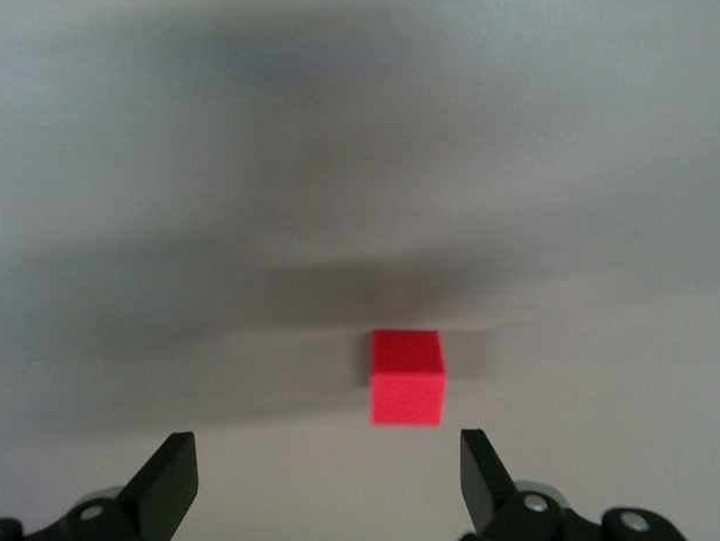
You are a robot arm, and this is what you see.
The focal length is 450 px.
> How far back from the lens is the cube at pixel [407, 376]? Answer in a sentence.
From the viewpoint of this photo, the cube at pixel [407, 376] is 21.1 centimeters away.
> Of pixel [63, 288] and pixel [612, 434], which is a longer way from the camera? Answer in a sentence.
Measured from the camera, the farther of pixel [63, 288] and pixel [612, 434] is pixel [612, 434].
> For pixel [496, 139] and pixel [117, 312], which is farther from the camera? Answer in a sentence.
Ranking pixel [496, 139] and pixel [117, 312] by depth, the farther comes out as pixel [117, 312].
> Estimate the distance that separates pixel [2, 250] and the cube at pixel [407, 376]. Answer in a sentence.
The actual distance between pixel [2, 250] and the cube at pixel [407, 376] is close to 21.2 centimeters.
> distance from camera to pixel [2, 250]? Tell me briefly.
Pixel [2, 250] is at a depth of 22.4 centimeters.
> Estimate depth: pixel [92, 304]. Tell me briefly.
Pixel [92, 304] sits 23.8 centimeters from the camera.
> In this picture, how far from the camera is pixel [477, 413]? Tell me briefly.
The scene depth at pixel [477, 413] is 26.6 centimeters.
